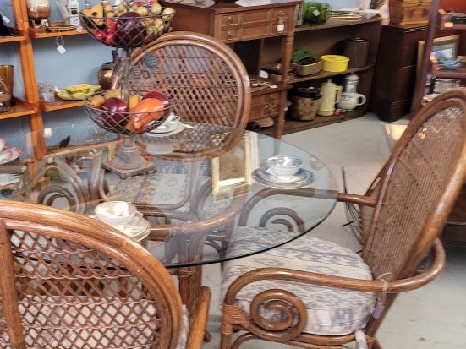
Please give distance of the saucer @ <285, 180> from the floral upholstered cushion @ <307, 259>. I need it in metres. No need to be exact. Around 0.2 metres.
